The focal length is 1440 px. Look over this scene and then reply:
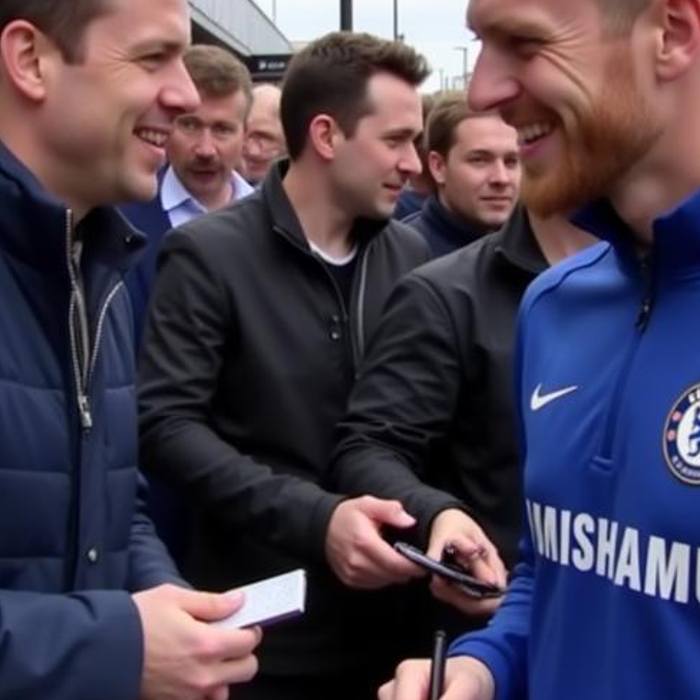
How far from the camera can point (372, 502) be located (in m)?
2.73

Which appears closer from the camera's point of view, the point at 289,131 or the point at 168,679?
the point at 168,679

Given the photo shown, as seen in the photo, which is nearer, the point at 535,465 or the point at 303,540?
the point at 535,465

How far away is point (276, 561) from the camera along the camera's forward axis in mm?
3367

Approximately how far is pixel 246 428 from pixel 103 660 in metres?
1.68

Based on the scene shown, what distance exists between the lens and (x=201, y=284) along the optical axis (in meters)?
3.35

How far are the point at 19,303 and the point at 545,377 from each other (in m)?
0.68

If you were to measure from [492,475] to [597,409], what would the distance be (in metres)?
1.46

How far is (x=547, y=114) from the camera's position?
1536 millimetres

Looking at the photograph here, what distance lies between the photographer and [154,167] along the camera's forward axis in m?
2.03

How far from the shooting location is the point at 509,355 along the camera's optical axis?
3.02 metres

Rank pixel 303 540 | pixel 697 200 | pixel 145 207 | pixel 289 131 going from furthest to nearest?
pixel 145 207 > pixel 289 131 > pixel 303 540 > pixel 697 200

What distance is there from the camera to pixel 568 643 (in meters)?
1.64

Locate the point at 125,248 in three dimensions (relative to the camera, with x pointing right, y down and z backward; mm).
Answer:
(-325, -146, -2092)

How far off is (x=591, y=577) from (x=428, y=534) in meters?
1.22

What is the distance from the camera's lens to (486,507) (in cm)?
309

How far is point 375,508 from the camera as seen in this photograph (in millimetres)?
2725

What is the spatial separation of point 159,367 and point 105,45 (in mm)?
1520

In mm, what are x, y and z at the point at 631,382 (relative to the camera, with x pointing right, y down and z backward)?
(307, 35, -1568)

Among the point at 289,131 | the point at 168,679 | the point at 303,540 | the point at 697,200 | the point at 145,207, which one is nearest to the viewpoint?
the point at 697,200

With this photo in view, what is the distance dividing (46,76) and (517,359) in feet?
2.44

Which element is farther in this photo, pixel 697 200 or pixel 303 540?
pixel 303 540

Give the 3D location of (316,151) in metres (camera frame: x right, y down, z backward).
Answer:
(-0.08, -0.48, -3.51)
